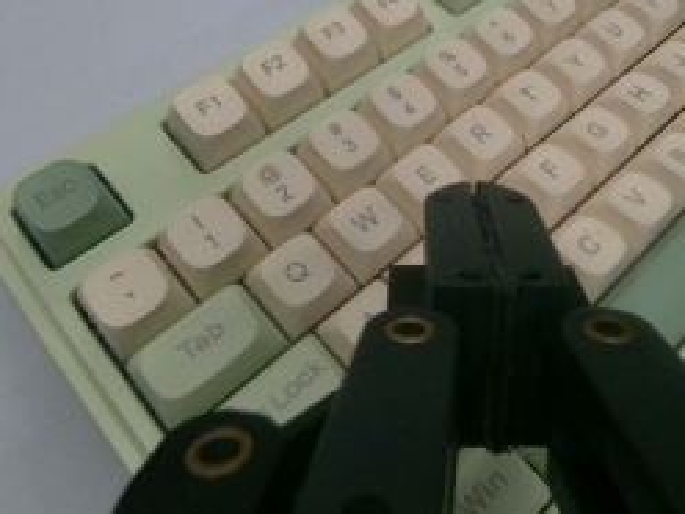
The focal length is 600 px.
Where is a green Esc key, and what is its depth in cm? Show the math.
Position in the image: (70, 208)
Endpoints: (42, 170), (91, 243)
Apparent size = √((91 − 42)² + (243 − 170)²) = 88 px
Physical size ≈ 1.9 cm
Distance from the camera = focal length × physical size ÷ apparent size = 600 × 1.9 ÷ 88 = 13.0 cm
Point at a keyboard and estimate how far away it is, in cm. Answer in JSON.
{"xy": [614, 56], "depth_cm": 16.9}
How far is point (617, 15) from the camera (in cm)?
17.5
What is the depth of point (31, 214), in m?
0.124
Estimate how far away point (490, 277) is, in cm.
7.7
